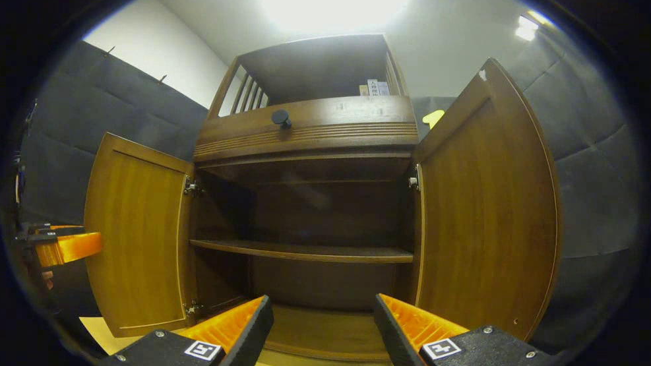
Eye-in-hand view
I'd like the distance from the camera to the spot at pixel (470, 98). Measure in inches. roughly 6.3 inches
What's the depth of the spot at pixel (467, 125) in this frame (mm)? roughly 178 millimeters
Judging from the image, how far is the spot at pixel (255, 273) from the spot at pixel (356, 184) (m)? roughly 0.553 meters
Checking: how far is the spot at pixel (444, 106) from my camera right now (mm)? roughly 1056 millimeters
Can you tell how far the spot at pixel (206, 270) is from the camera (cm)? roughly 47.7 centimeters
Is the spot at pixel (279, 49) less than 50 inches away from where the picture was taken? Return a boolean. true
